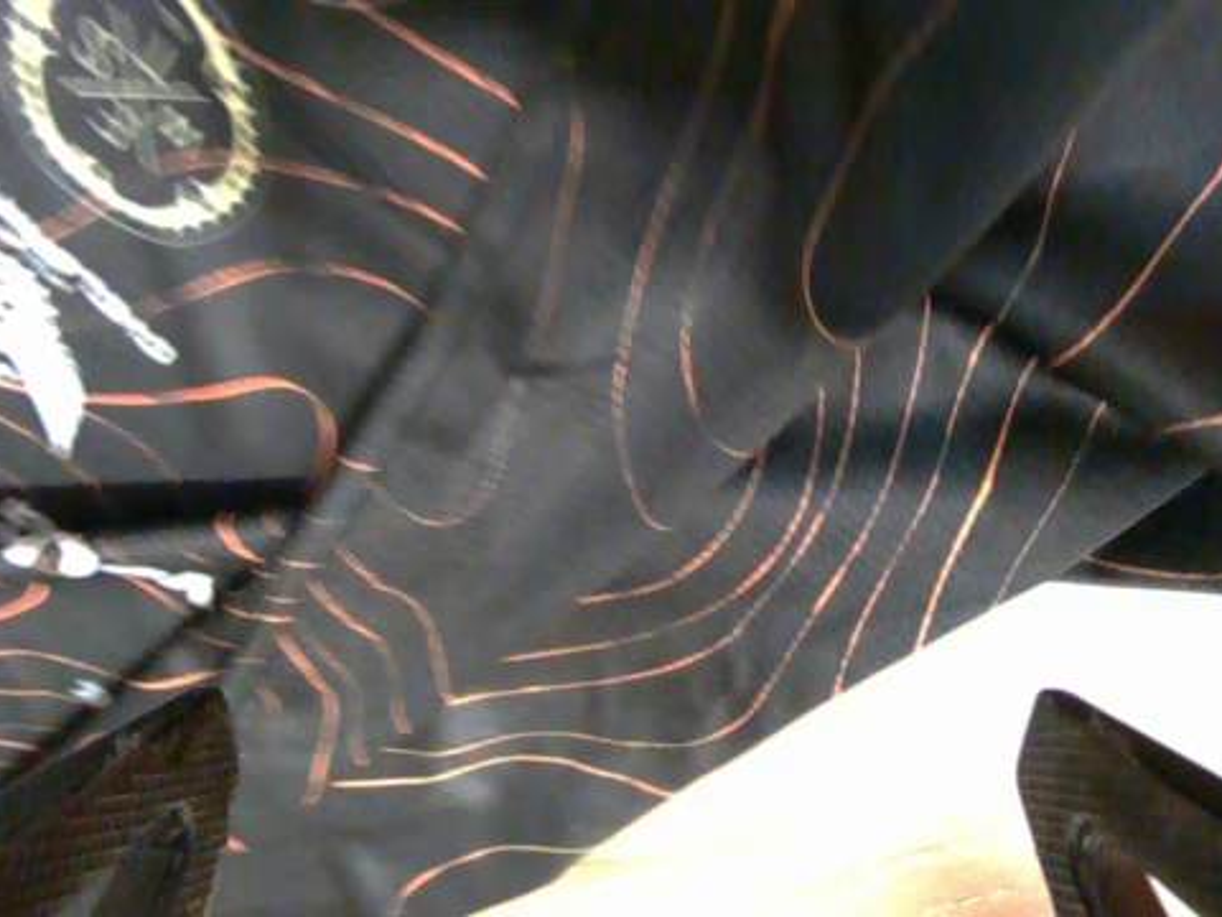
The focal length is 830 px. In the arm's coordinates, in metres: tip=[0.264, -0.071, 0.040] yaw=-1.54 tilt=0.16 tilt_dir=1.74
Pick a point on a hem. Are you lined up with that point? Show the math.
Hem: at (938, 648)
Where the gripper would land: (670, 540)
Gap right in the picture ≈ 0.047 m
Gap up in the picture ≈ -0.023 m
Picture right, in the arm's axes = (cos(yaw), sin(yaw)) = (cos(-1.54), sin(-1.54)) = (0.031, -1.000)
Picture up, in the arm's axes = (-sin(yaw), cos(yaw)) = (1.000, 0.031)
Move = gap right × picture right + gap up × picture up = 0.047 × (0.031, -1.000) + (-0.023) × (1.000, 0.031) = (-0.022, -0.048) m
Target = tip + move = (0.264, -0.071) + (-0.022, -0.048) = (0.242, -0.119) m
Distance to move = √((-0.022)² + (-0.048)²) = 0.053 m
Lined up (within 0.02 m)? 0.053 ≥ 0.02, so no
